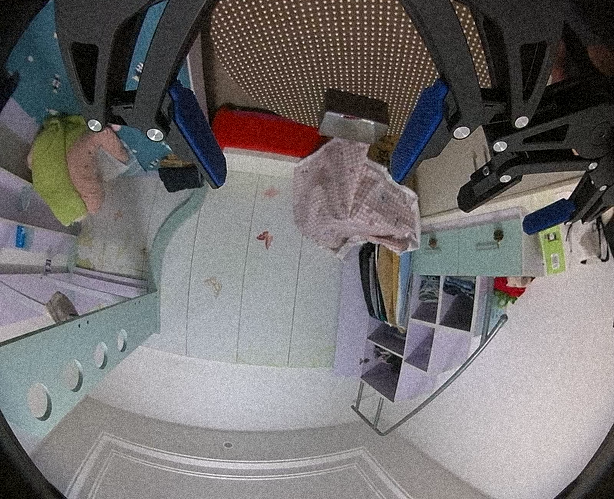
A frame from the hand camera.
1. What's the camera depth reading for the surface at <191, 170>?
1.35 meters
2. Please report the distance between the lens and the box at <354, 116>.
0.43 meters
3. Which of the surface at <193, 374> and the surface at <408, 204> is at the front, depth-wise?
the surface at <408, 204>
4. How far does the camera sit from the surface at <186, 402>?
1.45 meters
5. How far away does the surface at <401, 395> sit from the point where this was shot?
1.30 meters
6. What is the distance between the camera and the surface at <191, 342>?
1.52 meters
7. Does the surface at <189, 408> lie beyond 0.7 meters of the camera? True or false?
true
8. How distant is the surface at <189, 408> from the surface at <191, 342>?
0.66 meters
